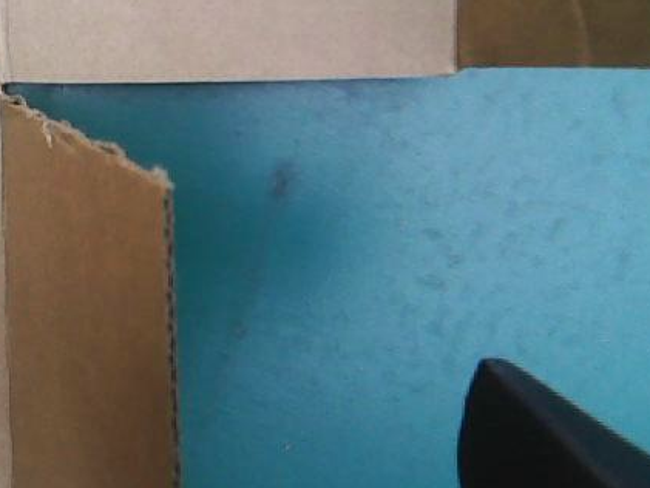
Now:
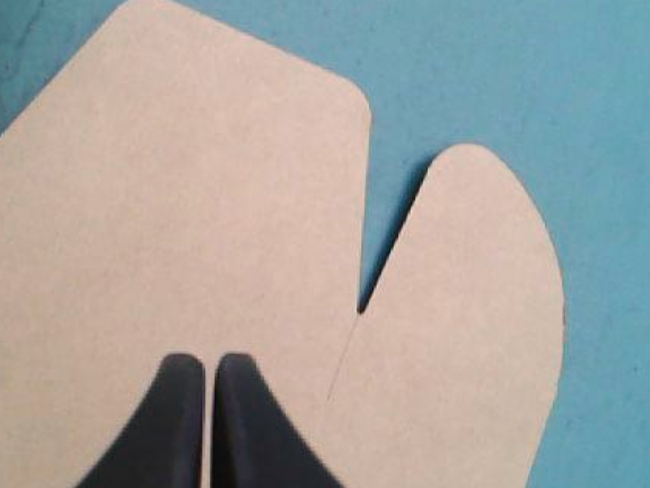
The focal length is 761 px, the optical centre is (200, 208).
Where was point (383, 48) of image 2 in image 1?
out of view
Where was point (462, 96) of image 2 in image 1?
out of view
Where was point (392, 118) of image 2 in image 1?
out of view
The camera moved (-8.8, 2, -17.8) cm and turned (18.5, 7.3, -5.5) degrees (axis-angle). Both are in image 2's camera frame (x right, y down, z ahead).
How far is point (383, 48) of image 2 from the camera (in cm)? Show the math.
Same point in image 1: out of view, so can't triangulate
Estimated depth ~ 36.8 cm
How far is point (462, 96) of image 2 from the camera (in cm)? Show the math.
Same point in image 1: out of view, so can't triangulate
Estimated depth ~ 37.2 cm
